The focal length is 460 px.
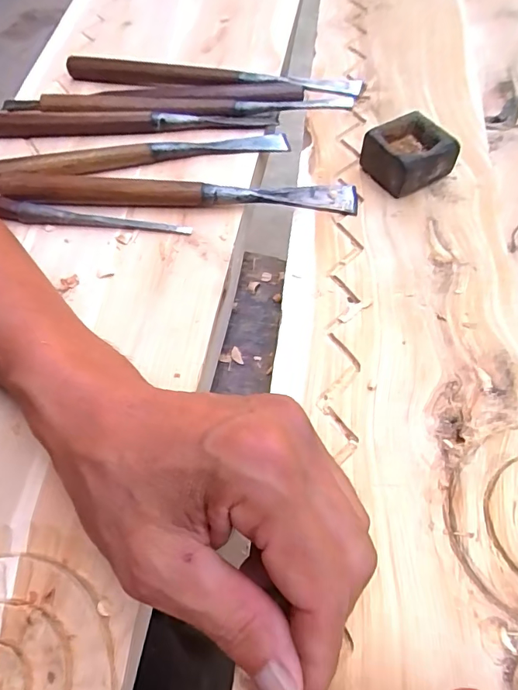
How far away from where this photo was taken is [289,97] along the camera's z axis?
37.5cm

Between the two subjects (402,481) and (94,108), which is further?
(94,108)

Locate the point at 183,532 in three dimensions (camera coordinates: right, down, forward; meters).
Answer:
(-0.026, 0.064, 0.157)

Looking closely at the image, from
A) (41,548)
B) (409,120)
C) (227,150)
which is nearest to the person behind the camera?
(41,548)

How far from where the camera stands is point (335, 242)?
0.983ft

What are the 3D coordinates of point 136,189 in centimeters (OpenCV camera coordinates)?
(-8.6, -10.8, 31.8)

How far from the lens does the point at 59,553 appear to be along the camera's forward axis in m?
0.213

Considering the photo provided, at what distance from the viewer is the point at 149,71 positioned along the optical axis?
401 mm

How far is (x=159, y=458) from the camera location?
15.8 centimetres

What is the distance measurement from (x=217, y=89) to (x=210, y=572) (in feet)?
1.188

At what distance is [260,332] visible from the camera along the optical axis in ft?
1.137

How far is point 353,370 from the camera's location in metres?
0.251

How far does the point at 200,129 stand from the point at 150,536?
12.94 inches

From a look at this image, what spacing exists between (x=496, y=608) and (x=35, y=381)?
0.707 ft

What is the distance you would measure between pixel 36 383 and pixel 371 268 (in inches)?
7.88

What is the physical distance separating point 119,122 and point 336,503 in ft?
1.124

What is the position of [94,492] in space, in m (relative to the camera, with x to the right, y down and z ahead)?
(-0.059, 0.052, 0.162)

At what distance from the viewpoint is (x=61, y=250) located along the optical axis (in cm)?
31.3

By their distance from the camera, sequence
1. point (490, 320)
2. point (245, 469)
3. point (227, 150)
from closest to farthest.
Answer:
point (245, 469) → point (490, 320) → point (227, 150)

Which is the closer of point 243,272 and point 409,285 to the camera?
point 409,285

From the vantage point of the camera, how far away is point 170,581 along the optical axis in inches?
5.88

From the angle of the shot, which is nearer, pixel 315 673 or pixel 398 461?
pixel 315 673

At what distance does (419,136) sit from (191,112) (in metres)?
0.179
